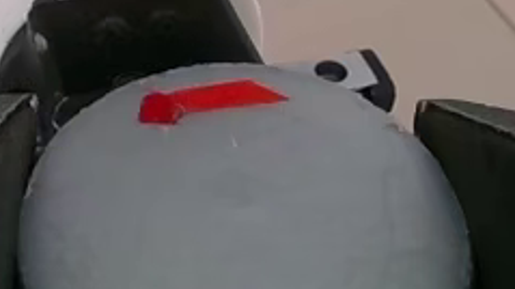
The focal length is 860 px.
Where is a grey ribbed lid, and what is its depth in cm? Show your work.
Position in the image: (248, 274)
Edge pixels: (22, 270), (468, 270)
Span in the image = 468 - 22 = 446 px
Actual span ≈ 4.2 cm
Depth = focal length × actual span / span in the image = 860 × 4.2 / 446 = 8.1 cm
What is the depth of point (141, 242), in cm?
8.3
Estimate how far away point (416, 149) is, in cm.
9.4
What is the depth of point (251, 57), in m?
0.15
